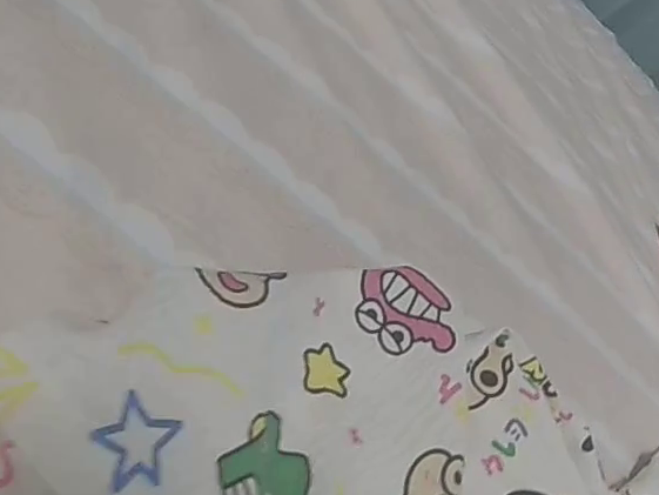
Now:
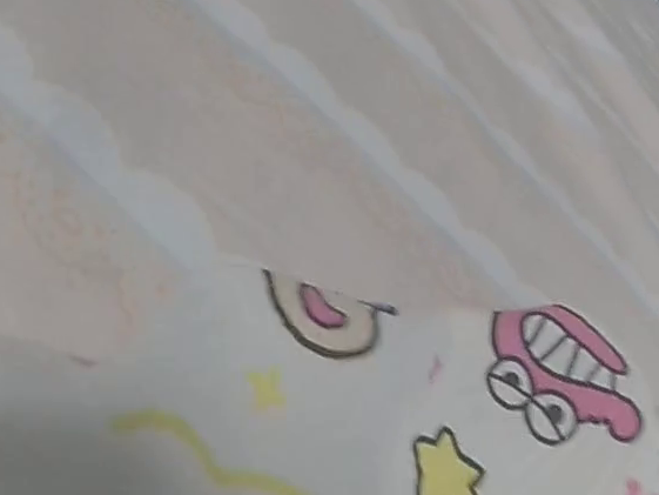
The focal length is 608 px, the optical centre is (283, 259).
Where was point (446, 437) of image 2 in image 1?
[326, 350]
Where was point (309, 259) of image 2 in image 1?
[231, 248]
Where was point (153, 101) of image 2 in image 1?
[128, 156]
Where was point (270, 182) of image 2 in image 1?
[205, 202]
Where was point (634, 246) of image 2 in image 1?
[490, 216]
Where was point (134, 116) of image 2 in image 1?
[118, 169]
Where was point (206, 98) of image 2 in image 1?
[160, 149]
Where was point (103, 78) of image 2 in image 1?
[96, 144]
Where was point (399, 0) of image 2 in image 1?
[296, 43]
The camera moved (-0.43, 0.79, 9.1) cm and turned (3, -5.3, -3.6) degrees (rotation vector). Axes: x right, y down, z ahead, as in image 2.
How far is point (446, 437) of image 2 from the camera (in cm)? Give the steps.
Same point in image 1: (326, 350)
Lens distortion: too large to triangulate
Depth ~ 13.5 cm
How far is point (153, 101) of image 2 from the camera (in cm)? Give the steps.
Same point in image 1: (128, 156)
Lens distortion: small
With the camera's turn undone = (128, 156) rotated by (-3, 5.3, 3.6) degrees = (193, 183)
Shift in y = 183 - 101 = 82 px
Pixels from centre = 183 - 259 = -76 px
Depth = (focal length * move down - pixels from centre * move ahead) / shift = (608 * 0.79 - (-76) * 9.1) / 82 = (480.32 - (-691.6)) / 82 = 1171.92 / 82 = 14.3 cm
